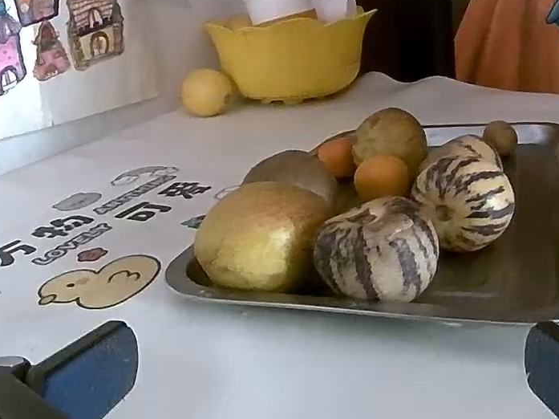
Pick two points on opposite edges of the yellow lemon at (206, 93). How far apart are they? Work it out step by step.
Physical span ≈ 6.3 cm
Edges: (180, 93), (234, 93)
Span in pixels = 234 − 180 = 54 px
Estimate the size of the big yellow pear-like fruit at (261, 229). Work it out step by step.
Physical span ≈ 5.4 cm
Edges: (240, 290), (279, 181)
Span in pixels = √((279 − 240)² + (290 − 181)²) = 116 px
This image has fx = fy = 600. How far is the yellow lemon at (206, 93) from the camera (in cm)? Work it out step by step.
Distance = focal length × physical span / span in pixels = 600 × 6.3 / 54 = 70.0 cm
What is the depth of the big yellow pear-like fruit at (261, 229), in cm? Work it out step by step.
Distance = focal length × physical span / span in pixels = 600 × 5.4 / 116 = 27.9 cm
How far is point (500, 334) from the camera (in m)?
0.237
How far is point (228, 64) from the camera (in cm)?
70.4
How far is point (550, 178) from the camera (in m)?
0.394
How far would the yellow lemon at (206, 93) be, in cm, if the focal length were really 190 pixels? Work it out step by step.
Distance = focal length × physical span / span in pixels = 190 × 6.3 / 54 = 22.2 cm
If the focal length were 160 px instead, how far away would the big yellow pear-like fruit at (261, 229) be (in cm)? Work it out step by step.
Distance = focal length × physical span / span in pixels = 160 × 5.4 / 116 = 7.4 cm
